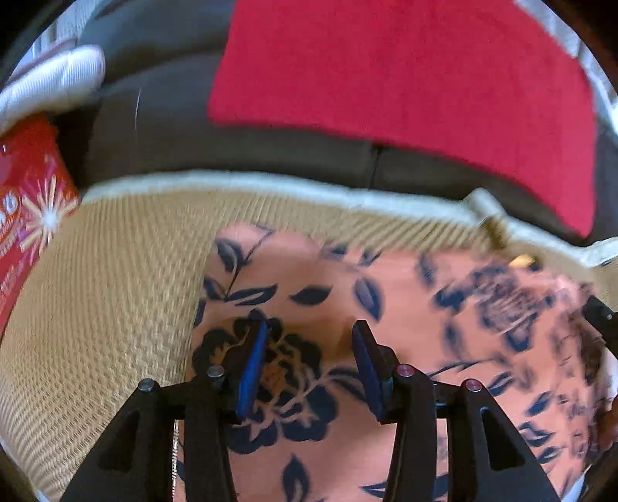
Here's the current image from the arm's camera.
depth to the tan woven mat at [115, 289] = 169 millimeters
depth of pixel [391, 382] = 71 millimeters
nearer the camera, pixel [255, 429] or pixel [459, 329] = pixel [255, 429]
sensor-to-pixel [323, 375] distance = 102 millimeters
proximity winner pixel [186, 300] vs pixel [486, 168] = pixel [186, 300]
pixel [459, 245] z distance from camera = 194 millimeters
